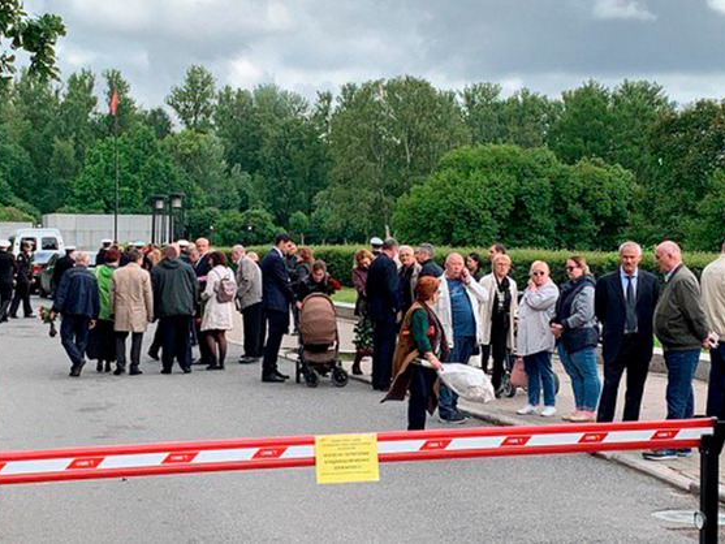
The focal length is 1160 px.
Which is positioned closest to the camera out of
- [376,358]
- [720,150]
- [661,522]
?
[661,522]

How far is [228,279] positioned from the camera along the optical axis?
17.8 m

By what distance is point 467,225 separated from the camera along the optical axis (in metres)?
71.8

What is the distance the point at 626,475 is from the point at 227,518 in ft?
11.6

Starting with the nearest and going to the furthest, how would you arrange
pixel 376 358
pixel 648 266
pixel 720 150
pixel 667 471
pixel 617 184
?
pixel 667 471
pixel 376 358
pixel 648 266
pixel 720 150
pixel 617 184

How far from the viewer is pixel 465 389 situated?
9.85m

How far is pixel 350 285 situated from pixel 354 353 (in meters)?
26.2

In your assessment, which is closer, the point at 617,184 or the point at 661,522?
the point at 661,522

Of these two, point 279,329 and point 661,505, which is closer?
point 661,505

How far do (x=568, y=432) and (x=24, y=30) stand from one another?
12923 mm

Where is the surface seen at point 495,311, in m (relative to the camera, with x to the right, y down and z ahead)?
(1.62, 0.48, 14.08)

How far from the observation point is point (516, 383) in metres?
13.4

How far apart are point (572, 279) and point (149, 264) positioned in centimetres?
1101

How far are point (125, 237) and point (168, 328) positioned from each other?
5835cm

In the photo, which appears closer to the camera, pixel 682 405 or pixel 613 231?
pixel 682 405

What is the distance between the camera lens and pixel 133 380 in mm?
16442

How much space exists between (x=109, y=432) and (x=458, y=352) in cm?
392

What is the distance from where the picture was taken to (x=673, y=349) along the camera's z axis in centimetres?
1011

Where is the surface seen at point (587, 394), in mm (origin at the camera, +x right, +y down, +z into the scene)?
(2370, 1295, 12129)

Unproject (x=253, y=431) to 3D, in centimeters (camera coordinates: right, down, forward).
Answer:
(-110, 160, 1162)

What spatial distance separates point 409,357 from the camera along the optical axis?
10.2 metres

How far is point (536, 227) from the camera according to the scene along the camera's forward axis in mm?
72404

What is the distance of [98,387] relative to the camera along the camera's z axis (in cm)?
1568
